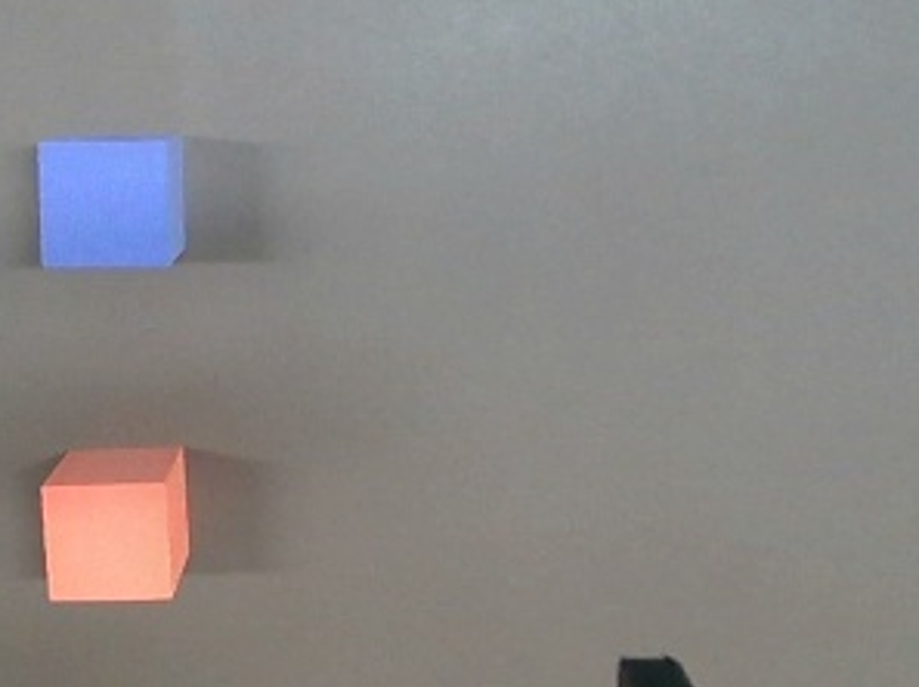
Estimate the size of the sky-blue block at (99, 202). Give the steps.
Actual size ≈ 6.7 cm
Opposite edges: (41, 202), (184, 202)
Size in the image = 184 − 41 = 143 px
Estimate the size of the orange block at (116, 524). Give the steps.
Actual size ≈ 7.5 cm
Opposite edges: (116, 450), (116, 598)
Size in the image = 598 − 450 = 148 px
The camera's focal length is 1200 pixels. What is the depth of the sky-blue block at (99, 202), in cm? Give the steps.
Distance from the camera = focal length × actual size / size in the image = 1200 × 6.7 / 143 = 56.2 cm
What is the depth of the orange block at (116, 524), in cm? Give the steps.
Distance from the camera = focal length × actual size / size in the image = 1200 × 7.5 / 148 = 60.8 cm
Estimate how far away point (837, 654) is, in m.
0.652
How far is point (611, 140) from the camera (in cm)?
61.3
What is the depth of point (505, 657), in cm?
65.8
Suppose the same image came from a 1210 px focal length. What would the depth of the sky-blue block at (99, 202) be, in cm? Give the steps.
Distance from the camera = focal length × actual size / size in the image = 1210 × 6.7 / 143 = 56.7 cm
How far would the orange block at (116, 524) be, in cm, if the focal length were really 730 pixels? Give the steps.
Distance from the camera = focal length × actual size / size in the image = 730 × 7.5 / 148 = 37.0 cm
